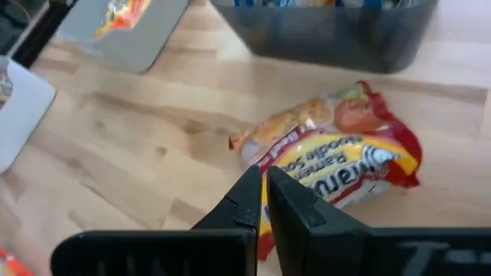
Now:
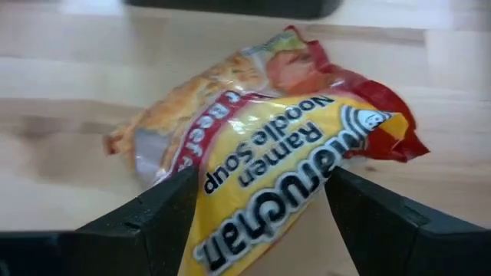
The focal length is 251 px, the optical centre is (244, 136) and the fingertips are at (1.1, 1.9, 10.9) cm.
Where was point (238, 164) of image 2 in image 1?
[294, 168]
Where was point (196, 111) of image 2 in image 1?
[281, 134]
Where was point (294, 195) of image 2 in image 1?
[322, 191]
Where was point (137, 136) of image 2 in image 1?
[246, 142]
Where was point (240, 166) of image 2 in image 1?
[295, 169]
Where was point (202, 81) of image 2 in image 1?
[288, 116]
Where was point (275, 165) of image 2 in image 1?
[315, 173]
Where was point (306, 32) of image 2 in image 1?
[376, 84]
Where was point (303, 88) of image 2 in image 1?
[356, 128]
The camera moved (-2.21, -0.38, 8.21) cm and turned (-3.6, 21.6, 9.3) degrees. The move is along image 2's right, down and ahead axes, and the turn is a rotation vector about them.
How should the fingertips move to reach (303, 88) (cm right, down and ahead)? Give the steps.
Match in image 1: (356, 128)
Lens distortion: small
With the camera's turn undone = (356, 128) rotated by (3.6, -21.6, -9.3) degrees = (252, 104)
Parallax in x = 252 − 303 = -51 px
Pixels from centre = 252 − 244 = 8 px
Depth = (focal length × move right − pixels from centre × move ahead) / parallax = (251 × (-2.21) − 8 × 8.21) / (-51) = (-554.71 − 65.68) / (-51) = -620.39 / (-51) = 12.2 cm
Right of the camera = (x − centre x) × depth / focal length = (303 − 244) × 12.2 / 251 = 2.9 cm
Down from the camera = (y − centre y) × depth / focal length = (88 − 136) × 12.2 / 251 = -2.3 cm
Offset = (right, down, depth) − fingertips = (2.9, -2.3, 12.2) − (1.1, 1.9, 10.9) = (1.8, -4.2, 1.3) cm
Between the fingers? no
